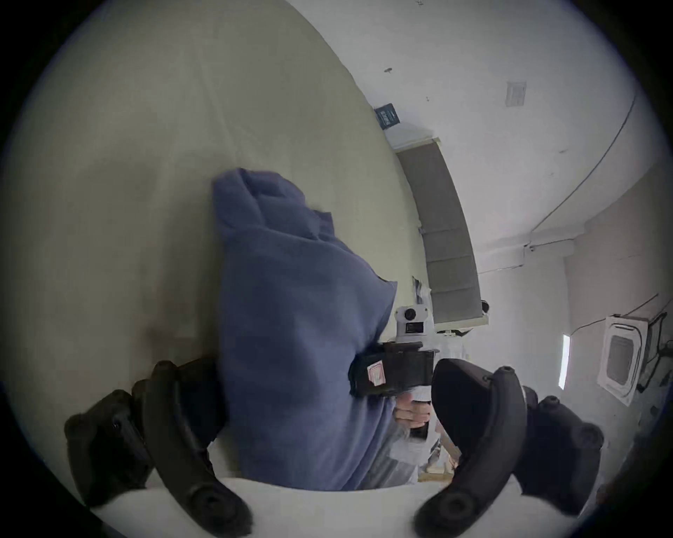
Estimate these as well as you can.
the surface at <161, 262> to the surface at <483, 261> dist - 4.719 metres
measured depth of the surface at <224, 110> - 0.093 metres
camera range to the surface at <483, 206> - 2.053 metres
